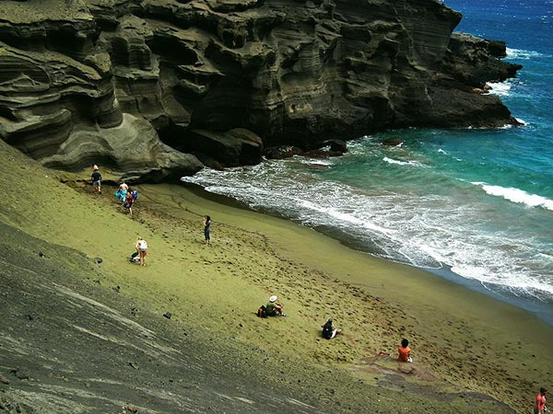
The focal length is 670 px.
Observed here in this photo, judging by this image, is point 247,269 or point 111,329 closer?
point 111,329

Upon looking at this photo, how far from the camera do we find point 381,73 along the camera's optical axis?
171 feet

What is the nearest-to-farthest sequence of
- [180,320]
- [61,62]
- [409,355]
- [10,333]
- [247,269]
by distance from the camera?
[10,333], [180,320], [409,355], [247,269], [61,62]

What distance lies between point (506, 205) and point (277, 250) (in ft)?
52.6

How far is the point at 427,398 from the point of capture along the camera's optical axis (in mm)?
18750

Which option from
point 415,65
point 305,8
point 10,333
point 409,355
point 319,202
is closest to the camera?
point 10,333

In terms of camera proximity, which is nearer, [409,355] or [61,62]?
[409,355]

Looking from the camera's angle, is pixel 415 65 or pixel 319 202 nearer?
pixel 319 202

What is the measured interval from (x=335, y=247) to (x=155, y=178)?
10.7m

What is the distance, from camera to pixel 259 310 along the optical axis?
21750 mm

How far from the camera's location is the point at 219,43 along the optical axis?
4025cm

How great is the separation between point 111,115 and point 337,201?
1311 cm

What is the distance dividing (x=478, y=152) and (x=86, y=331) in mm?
42175

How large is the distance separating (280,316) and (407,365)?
435 cm

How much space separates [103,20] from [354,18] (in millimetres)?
23492

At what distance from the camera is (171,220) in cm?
3020

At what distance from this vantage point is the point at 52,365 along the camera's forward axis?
1185 centimetres

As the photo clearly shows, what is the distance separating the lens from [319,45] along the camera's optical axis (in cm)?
4697

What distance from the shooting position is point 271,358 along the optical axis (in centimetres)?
1805

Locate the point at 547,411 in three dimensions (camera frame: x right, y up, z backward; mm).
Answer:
(8267, -6246, -20359)

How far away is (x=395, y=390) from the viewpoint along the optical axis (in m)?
18.8

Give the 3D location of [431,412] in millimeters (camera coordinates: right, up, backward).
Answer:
(4135, -5484, -17797)

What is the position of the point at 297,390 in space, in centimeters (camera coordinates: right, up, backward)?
(50, -445, -1617)
